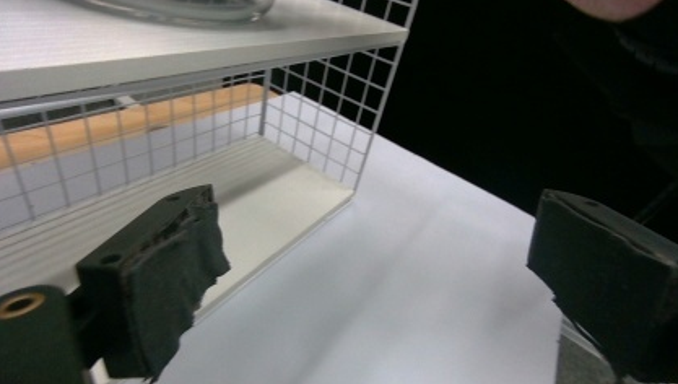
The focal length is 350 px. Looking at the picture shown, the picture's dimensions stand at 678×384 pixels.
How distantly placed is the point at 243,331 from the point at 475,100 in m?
0.992

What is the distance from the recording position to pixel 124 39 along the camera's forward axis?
0.453 feet

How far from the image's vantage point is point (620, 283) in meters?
0.065

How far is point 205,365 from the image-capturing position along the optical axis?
0.241 meters

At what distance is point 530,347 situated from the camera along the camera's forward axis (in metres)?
0.318

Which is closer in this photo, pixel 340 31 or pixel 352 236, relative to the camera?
pixel 340 31

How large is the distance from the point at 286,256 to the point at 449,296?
163 millimetres

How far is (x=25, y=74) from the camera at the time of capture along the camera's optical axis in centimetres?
10.4

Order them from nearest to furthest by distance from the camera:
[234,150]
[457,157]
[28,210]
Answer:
[28,210] → [234,150] → [457,157]

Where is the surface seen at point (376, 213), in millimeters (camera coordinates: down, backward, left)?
(26, -419, -44)

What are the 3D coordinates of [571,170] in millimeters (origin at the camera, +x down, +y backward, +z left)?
(-60, -956, -638)

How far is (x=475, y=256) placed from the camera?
402 mm

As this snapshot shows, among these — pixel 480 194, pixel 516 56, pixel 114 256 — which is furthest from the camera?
pixel 516 56

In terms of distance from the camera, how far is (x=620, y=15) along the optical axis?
6.78 inches

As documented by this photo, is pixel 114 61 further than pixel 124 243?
Yes

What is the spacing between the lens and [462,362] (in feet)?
0.951

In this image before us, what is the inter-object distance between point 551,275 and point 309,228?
289mm

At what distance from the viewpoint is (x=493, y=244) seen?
0.426 meters

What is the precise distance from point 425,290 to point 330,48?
237 mm

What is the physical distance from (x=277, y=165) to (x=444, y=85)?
0.830 m

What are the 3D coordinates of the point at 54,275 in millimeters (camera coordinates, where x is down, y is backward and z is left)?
(60, -251, 203)

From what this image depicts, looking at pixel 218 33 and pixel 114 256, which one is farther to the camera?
pixel 218 33

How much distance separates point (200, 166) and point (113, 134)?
0.143 m
